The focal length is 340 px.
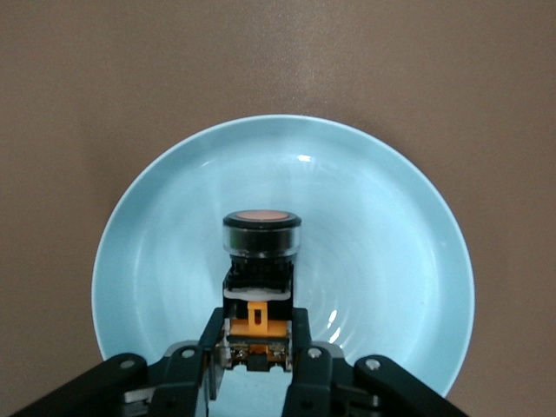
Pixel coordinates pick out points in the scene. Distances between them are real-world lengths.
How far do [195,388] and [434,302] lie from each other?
0.13 metres

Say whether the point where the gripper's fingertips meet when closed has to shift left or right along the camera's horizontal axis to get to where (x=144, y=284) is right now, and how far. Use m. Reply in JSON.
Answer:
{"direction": "left", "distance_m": 0.061}

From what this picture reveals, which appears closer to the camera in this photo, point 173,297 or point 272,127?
point 272,127

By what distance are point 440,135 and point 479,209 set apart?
0.04m

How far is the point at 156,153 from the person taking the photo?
173mm

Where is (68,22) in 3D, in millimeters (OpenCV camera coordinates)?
(-105, -94, 165)

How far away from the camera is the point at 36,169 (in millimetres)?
176

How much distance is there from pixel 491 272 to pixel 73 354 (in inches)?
9.27

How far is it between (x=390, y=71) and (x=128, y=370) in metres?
0.17

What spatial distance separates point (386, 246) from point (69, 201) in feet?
0.55

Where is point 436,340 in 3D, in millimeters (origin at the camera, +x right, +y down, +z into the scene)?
(80, 66, 171)

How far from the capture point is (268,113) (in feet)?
0.56

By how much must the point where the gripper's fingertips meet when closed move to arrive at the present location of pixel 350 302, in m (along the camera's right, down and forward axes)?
(0.047, -0.014, 0.014)

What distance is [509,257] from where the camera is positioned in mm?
177

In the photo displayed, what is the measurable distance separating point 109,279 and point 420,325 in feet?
0.53

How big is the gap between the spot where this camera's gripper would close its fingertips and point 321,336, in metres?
0.04

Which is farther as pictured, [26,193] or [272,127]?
[26,193]

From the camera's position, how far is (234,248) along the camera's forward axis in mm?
138

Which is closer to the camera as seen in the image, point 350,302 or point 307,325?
point 307,325

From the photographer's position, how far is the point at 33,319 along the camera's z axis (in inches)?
7.36

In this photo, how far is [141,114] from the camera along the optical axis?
171mm

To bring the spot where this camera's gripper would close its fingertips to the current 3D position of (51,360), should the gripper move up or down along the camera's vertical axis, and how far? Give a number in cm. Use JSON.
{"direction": "down", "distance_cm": 2.2}

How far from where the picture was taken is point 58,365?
190 millimetres

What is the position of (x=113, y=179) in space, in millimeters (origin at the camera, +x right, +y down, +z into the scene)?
(-88, -17, 175)

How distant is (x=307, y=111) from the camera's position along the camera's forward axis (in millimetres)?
169
